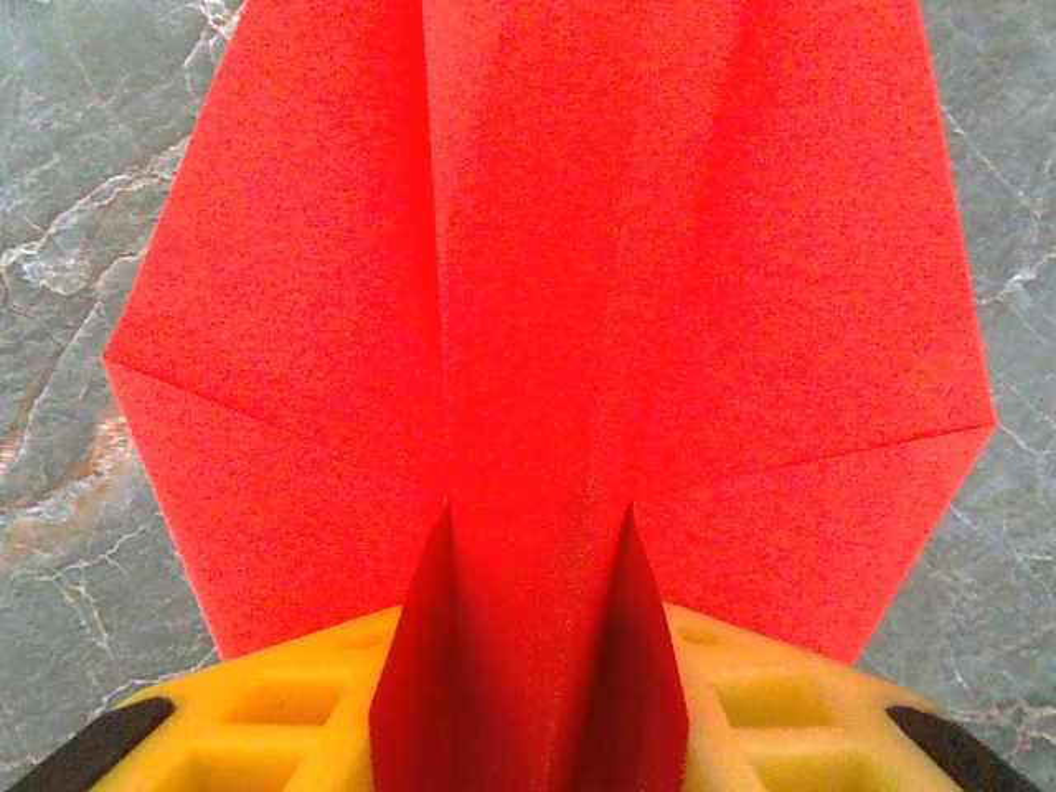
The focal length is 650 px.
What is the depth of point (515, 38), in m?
0.09
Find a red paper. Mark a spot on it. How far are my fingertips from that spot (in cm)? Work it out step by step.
Where the fingertips would meet: at (528, 637), depth ≈ 9.4 cm
Red paper: at (537, 268), depth ≈ 8.5 cm
Forward = object depth - fingertip depth = 8.5 - 9.4 = -0.9 cm
Right of the fingertips ≈ 0.1 cm
Down from the fingertips ≈ -5.2 cm
Straight-line distance = √(forward² + right² + down²) = √((-0.9)² + 0.1² + (-5.2)²) = 5.3 cm
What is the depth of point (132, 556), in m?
0.10
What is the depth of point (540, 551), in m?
0.08
